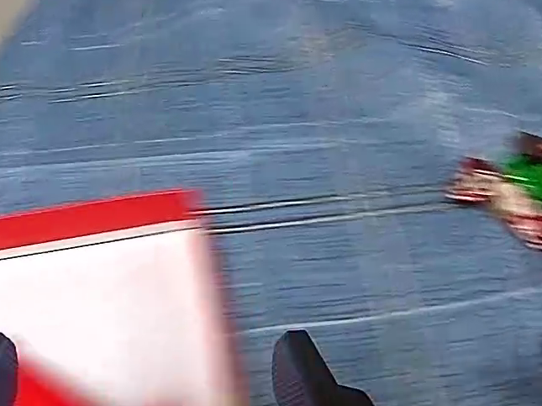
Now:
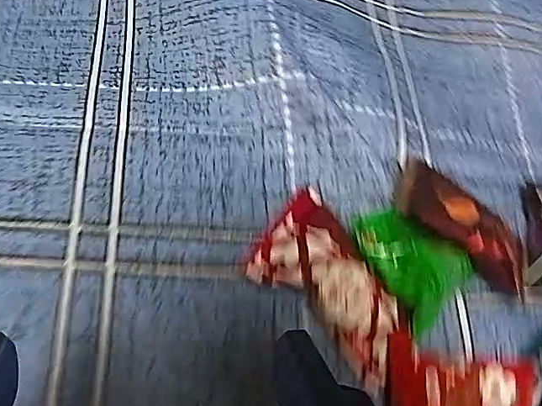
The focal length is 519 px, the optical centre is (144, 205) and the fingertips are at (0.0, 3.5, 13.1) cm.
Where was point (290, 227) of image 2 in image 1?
[469, 172]
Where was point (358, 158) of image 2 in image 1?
[490, 136]
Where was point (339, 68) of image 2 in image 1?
[462, 90]
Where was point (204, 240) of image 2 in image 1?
[424, 191]
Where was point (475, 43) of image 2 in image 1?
[536, 61]
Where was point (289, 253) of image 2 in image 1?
[473, 186]
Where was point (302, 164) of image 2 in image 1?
[461, 145]
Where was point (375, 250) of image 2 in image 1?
[516, 176]
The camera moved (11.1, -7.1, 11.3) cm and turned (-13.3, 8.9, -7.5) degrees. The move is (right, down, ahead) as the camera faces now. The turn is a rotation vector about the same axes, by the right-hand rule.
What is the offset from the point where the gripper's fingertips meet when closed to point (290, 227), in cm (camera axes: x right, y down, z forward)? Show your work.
In image 1: (469, 172)
Lens distortion: large, but it mostly cancels out here
With the camera's turn undone = (469, 172) rotated by (13.3, -8.9, 7.5) degrees = (383, 91)
Parallax in y = 91 - 227 = -136 px
Pixels from centre = 91 - 205 = -114 px
Depth = (focal length · move down - pixels from centre · move ahead) / parallax = (519 · (-7.1) - (-114) · 11.3) / (-136) = (-3684.9 - (-1288.2)) / (-136) = -2396.7 / (-136) = 17.6 cm
Right of the camera ≈ 5.1 cm
Down from the camera ≈ 0.7 cm
Offset = (right, down, depth) - fingertips = (5.1, 0.7, 17.6) - (0.0, 3.5, 13.1) = (5.1, -2.8, 4.5) cm
Would closing now pinch that exact spot? no
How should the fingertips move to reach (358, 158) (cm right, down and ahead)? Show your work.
In image 1: (490, 136)
Lens distortion: large, but it mostly cancels out here
With the camera's turn undone = (490, 136) rotated by (13.3, -8.9, 7.5) degrees = (410, 59)
Parallax in y = 59 - 158 = -99 px
Pixels from centre = 59 - 205 = -146 px
Depth = (focal length · move down - pixels from centre · move ahead) / parallax = (519 · (-7.1) - (-146) · 11.3) / (-99) = (-3684.9 - (-1649.8)) / (-99) = -2035.1 / (-99) = 20.6 cm
Right of the camera ≈ 9.0 cm
Down from the camera ≈ -2.0 cm
Offset = (right, down, depth) - fingertips = (9.0, -2.0, 20.6) - (0.0, 3.5, 13.1) = (9.0, -5.5, 7.5) cm
Would closing now pinch that exact spot? no
